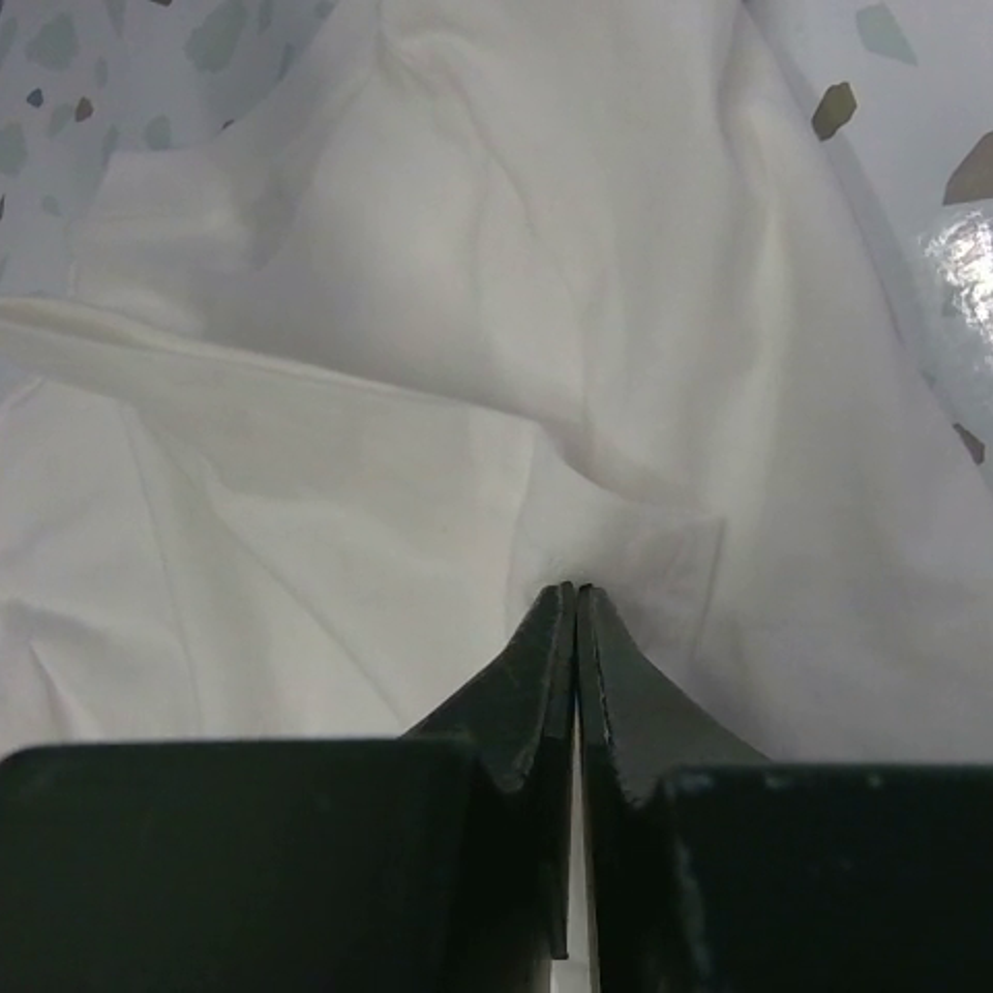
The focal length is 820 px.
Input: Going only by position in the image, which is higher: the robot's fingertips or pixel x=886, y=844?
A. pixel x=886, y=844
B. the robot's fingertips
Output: B
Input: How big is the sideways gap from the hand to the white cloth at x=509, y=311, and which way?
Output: left by 1.5 cm
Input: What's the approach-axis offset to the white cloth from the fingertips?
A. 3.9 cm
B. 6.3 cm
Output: B
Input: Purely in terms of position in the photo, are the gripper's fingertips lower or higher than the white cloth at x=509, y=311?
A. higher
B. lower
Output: B
